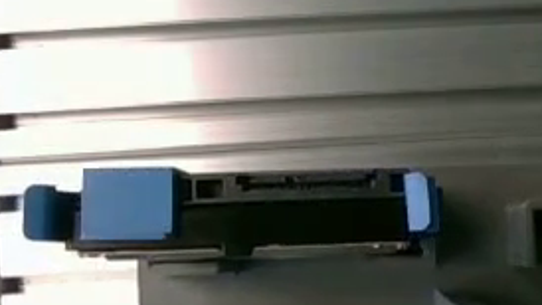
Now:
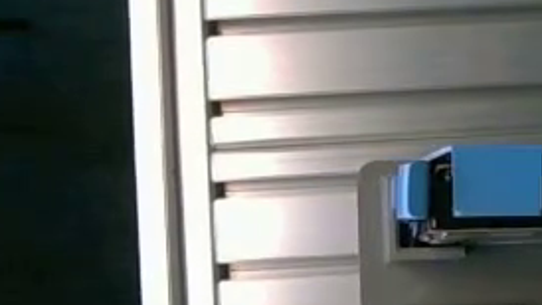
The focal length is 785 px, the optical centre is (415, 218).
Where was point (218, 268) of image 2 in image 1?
[2, 282]
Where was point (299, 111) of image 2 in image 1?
[90, 124]
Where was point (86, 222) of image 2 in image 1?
hidden
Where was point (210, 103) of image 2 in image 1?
out of view
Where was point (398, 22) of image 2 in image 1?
[184, 35]
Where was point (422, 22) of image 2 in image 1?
[208, 35]
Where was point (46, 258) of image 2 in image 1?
out of view
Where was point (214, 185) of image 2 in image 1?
out of view
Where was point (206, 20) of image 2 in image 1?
out of view
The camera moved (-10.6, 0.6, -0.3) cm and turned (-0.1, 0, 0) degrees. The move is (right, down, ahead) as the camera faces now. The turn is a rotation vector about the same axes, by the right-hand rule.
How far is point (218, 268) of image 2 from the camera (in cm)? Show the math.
Same point in image 1: (2, 282)
Lens distortion: small
Corrected for the turn = (2, 282) rotated by (0.1, 0, 0) degrees = (2, 281)
Disparity in x = 2 - 218 = -216 px
Pixels from centre = 2 - 415 = -413 px
Depth = (focal length · move right - pixels from centre · move ahead) / disparity = (785 · (-10.6) - (-413) · (-0.3)) / (-216) = (-8321 - 123.9) / (-216) = -8444.9 / (-216) = 39.1 cm
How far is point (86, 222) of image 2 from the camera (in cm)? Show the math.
Same point in image 1: hidden, so can't triangulate
Depth ≈ 121.8 cm
